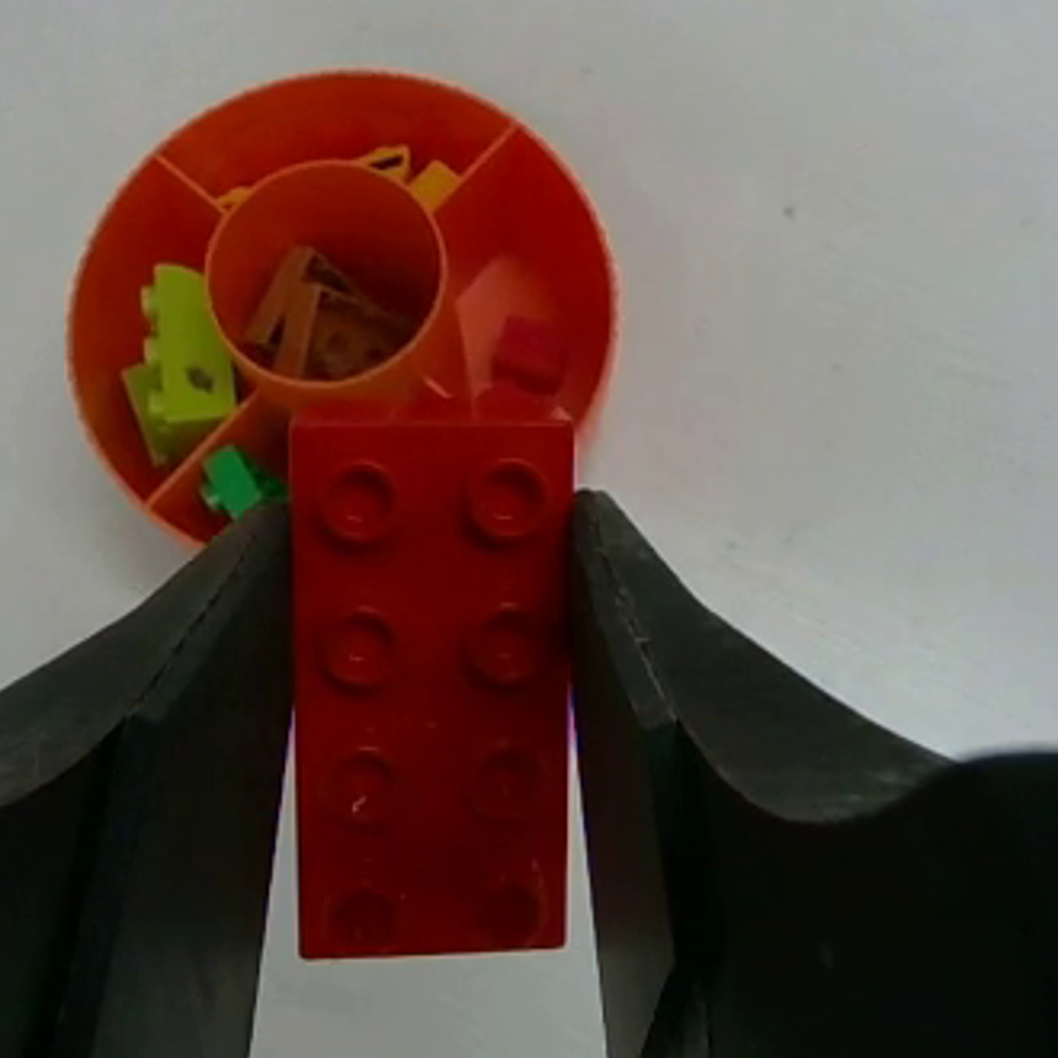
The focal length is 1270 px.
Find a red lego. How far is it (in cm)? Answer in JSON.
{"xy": [428, 508], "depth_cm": 14.0}
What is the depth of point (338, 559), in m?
0.14
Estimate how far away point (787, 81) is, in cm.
46.7
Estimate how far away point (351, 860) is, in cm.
14.5
